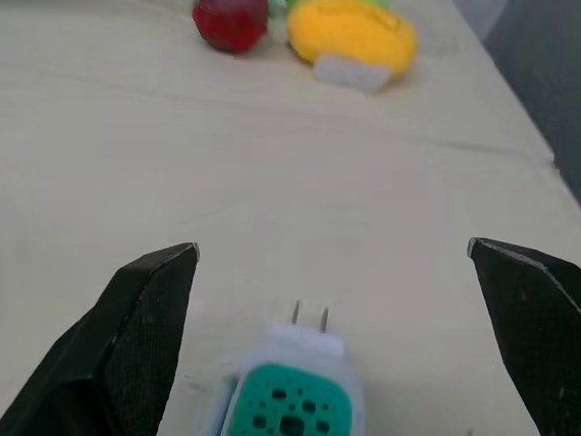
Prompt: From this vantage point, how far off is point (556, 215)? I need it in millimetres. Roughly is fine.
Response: Roughly 263 mm.

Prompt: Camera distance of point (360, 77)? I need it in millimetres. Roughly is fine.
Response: Roughly 320 mm.

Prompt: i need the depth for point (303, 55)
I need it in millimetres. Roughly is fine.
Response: Roughly 317 mm.

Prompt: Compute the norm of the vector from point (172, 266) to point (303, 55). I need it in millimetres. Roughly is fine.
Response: Roughly 271 mm.

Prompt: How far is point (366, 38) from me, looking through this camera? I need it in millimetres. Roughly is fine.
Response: Roughly 313 mm.

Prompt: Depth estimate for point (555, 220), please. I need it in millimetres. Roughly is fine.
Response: Roughly 259 mm.

